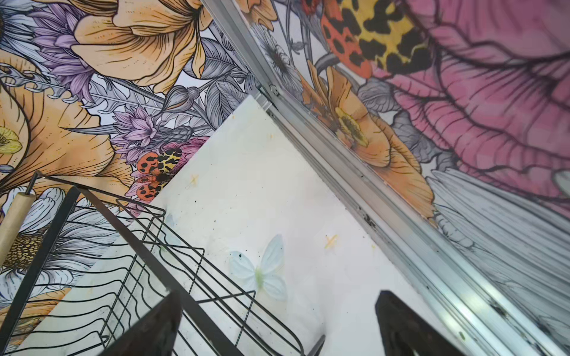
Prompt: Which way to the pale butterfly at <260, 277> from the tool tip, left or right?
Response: left

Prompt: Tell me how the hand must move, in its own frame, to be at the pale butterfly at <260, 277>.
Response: left 0.027 m, down 0.168 m, forward 0.158 m

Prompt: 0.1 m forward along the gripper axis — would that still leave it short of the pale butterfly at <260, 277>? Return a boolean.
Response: true

